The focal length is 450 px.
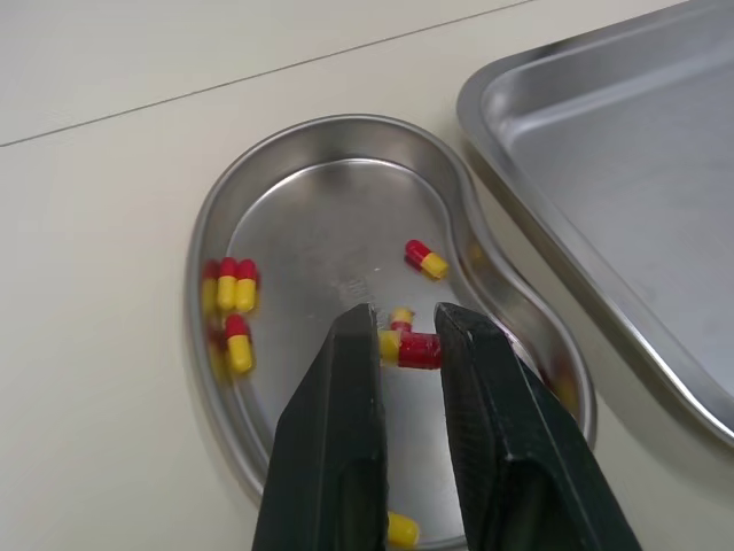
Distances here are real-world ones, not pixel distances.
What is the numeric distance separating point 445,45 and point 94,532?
27.7cm

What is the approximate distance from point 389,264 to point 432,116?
0.297ft

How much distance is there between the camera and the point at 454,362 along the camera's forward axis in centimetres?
8.3

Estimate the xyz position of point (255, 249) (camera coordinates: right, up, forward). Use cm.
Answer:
(-4.7, 1.1, 18.9)

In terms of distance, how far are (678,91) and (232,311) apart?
25.4 cm

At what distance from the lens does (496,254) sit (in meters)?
0.161

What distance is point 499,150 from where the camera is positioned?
0.188m

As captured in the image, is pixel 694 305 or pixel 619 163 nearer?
pixel 694 305

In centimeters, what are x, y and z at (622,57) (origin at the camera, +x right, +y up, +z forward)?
(13.3, 11.4, 23.4)

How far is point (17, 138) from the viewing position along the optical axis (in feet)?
0.767

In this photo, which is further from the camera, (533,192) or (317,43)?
(317,43)

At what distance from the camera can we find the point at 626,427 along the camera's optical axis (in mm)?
146

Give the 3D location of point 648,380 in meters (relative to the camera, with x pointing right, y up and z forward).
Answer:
(0.097, -0.036, 0.155)

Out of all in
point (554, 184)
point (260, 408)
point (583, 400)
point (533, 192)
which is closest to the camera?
point (583, 400)

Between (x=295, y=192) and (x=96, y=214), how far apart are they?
90 millimetres

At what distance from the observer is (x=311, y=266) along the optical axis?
0.186m

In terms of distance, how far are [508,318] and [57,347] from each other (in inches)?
6.49

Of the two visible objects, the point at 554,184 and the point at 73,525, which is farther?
the point at 554,184

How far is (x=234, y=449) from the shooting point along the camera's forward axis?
0.129 meters

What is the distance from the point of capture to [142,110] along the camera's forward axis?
0.241 m

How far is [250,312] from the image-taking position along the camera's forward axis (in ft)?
0.575

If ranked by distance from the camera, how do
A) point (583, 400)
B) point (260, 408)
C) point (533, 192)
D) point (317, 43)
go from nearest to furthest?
point (583, 400) < point (260, 408) < point (533, 192) < point (317, 43)

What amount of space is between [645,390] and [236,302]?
149 mm
